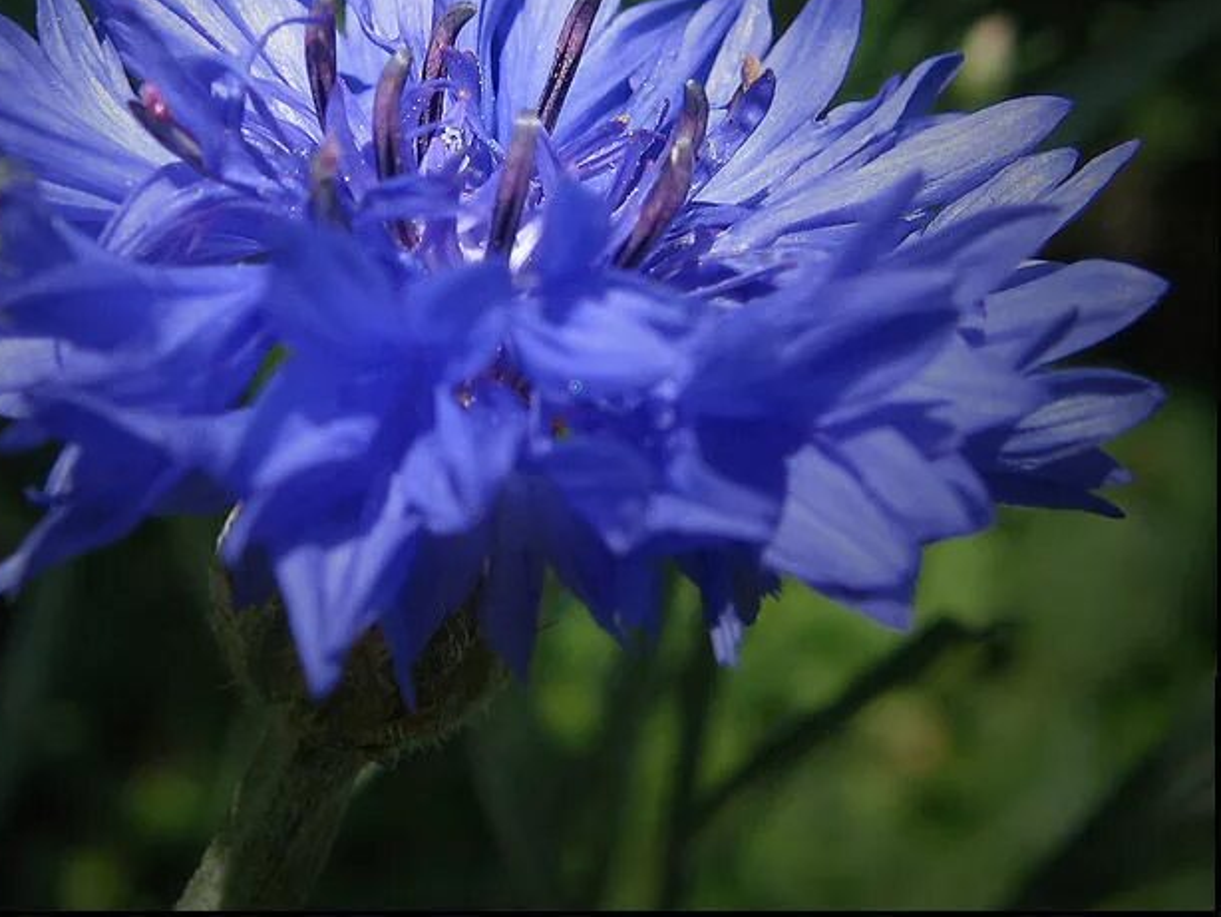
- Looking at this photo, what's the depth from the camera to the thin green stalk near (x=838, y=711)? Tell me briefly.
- 4.1 in.
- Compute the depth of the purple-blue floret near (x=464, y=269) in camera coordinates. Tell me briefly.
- I'd say 3.1 in.
